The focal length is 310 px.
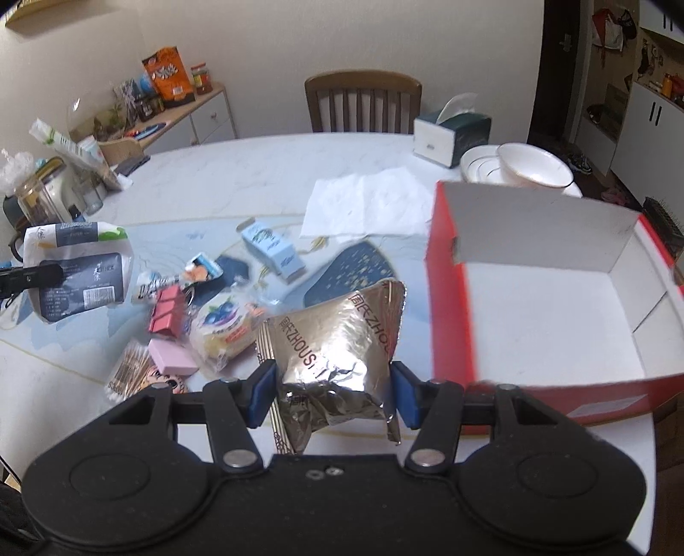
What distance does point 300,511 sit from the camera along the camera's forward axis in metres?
0.043

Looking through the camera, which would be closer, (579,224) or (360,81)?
(579,224)

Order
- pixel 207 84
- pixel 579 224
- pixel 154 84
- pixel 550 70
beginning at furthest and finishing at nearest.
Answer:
pixel 550 70 → pixel 207 84 → pixel 154 84 → pixel 579 224

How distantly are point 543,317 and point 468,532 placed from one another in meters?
0.333

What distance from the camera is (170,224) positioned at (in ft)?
1.554

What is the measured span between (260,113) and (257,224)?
1082 millimetres

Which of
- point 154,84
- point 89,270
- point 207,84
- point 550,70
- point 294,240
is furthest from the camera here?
point 550,70

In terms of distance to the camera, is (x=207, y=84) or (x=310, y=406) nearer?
(x=310, y=406)

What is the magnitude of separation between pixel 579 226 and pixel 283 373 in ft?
1.185

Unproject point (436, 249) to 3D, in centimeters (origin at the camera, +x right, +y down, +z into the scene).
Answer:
(9.9, -4.1, 29.7)

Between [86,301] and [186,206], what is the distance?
31.9cm

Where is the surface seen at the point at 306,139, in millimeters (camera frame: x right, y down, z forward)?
(-60, -324, 622)

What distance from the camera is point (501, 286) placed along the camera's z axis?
0.329 meters

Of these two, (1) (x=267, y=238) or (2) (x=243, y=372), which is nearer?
(2) (x=243, y=372)

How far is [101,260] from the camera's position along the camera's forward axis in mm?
239

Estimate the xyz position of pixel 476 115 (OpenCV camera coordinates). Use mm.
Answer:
(266, -333, 491)

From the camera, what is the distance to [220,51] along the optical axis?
3.168 feet

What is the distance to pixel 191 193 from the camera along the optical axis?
0.528 meters

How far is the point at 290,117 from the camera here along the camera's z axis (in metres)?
1.201

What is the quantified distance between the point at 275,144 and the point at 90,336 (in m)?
0.516

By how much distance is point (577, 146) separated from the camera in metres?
2.066

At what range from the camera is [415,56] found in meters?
0.927

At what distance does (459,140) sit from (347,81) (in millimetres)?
788
